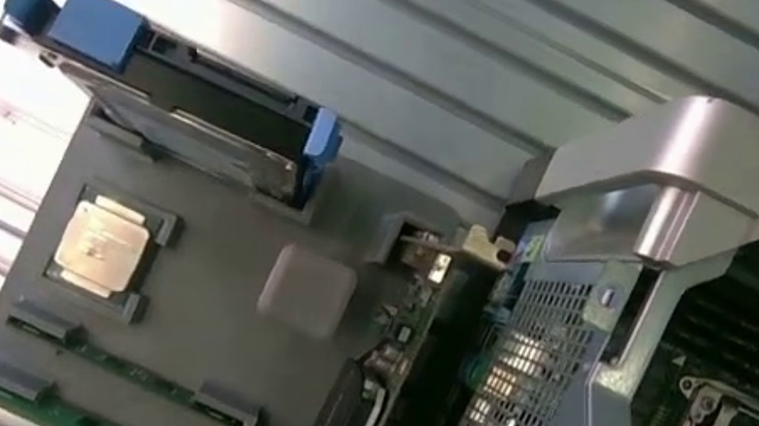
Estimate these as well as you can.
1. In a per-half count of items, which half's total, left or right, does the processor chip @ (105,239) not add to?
right
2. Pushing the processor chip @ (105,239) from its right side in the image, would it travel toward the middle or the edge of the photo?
the edge
